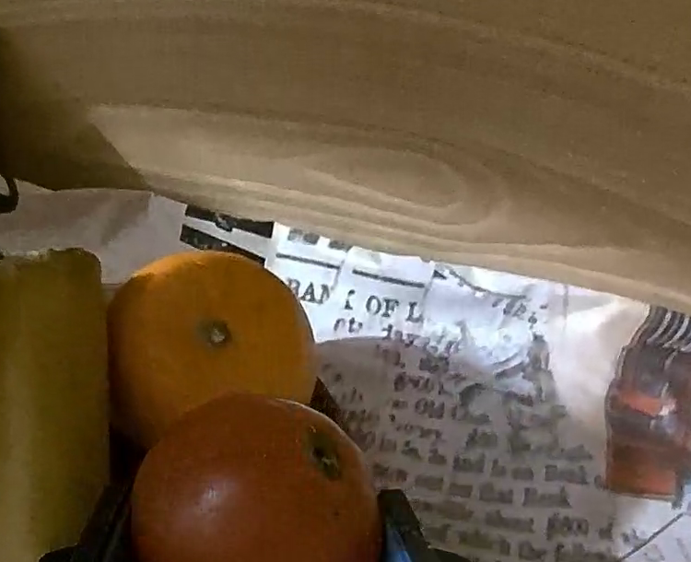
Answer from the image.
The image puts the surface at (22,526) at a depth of 3.9 inches.
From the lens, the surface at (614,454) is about 7.8 inches away.
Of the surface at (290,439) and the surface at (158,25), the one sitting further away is the surface at (158,25).
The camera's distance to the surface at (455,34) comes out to 7.4 inches.
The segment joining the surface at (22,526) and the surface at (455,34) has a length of 7.8 inches.
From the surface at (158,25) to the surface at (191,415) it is 7.1 inches.
